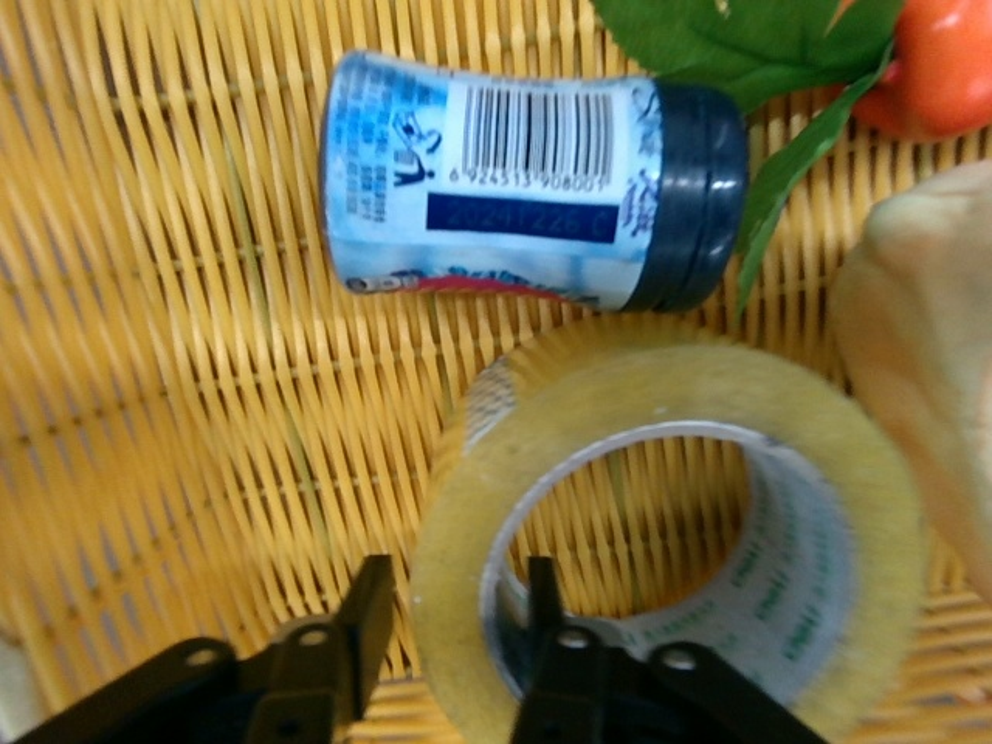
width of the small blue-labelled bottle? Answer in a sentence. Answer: The breadth of the small blue-labelled bottle is about 3.9cm.
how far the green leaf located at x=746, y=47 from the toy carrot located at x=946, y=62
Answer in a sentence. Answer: In the real scene, the green leaf and the toy carrot are separated by 3.8cm, point to point.
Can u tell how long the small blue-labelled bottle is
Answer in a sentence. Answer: Taking its longest dimension, the small blue-labelled bottle measures about 7.8cm.
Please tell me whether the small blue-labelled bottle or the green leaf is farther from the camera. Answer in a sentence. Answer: Of the two, the small blue-labelled bottle and the green leaf, the farther is the green leaf.
